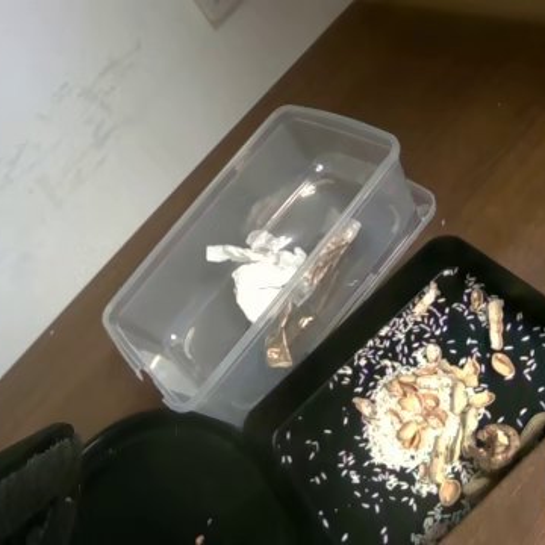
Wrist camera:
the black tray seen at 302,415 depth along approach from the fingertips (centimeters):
29.9
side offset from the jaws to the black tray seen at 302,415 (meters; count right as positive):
-0.012
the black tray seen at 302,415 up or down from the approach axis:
down
